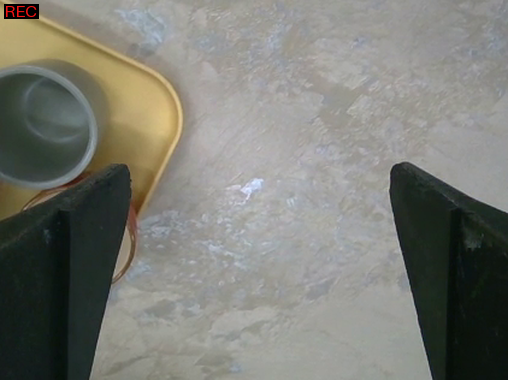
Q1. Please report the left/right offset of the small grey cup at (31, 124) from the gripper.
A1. Left by 13.8 centimetres

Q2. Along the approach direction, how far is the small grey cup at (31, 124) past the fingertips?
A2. 9.5 centimetres

